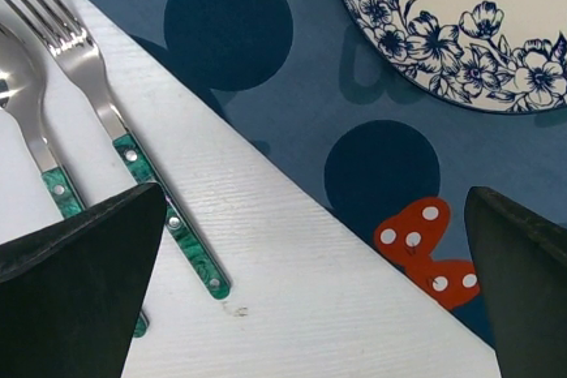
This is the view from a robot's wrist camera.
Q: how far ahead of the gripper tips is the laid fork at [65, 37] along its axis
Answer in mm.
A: 139mm.
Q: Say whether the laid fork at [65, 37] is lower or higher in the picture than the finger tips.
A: Higher.
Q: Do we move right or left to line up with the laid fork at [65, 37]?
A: Left.
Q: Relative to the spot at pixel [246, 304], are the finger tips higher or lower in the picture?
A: Higher.
